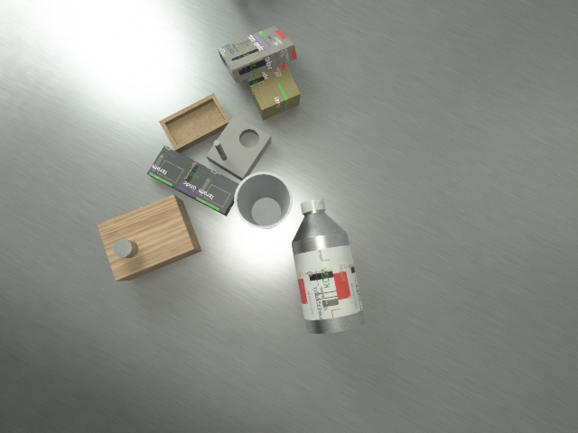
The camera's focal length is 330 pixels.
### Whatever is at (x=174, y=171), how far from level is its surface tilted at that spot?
0°.

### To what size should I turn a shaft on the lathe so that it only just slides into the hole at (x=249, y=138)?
0.026 meters.

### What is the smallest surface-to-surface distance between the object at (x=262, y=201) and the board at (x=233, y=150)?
0.027 meters.

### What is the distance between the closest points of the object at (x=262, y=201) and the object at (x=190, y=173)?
0.020 meters.

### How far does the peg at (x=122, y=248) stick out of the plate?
0.018 meters.

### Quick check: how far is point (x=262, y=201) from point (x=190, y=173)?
0.102 meters.

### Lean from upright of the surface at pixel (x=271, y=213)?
90°.

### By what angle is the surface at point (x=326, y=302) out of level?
16°.

